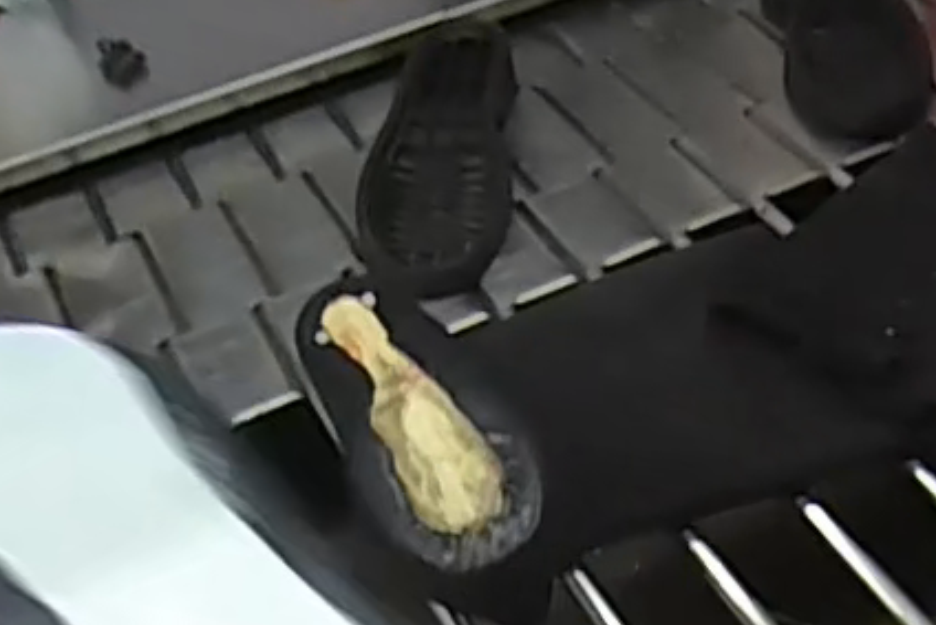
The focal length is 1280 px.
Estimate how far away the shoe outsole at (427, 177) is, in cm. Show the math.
Endpoints: (441, 28), (430, 301)
Physical size ≈ 19.5 cm
Size in the image = sqrt((441 - 430)^2 + (301 - 28)^2) = 273 px
Depth = focal length * physical size / size in the image = 1280 * 19.5 / 273 = 91.4 cm
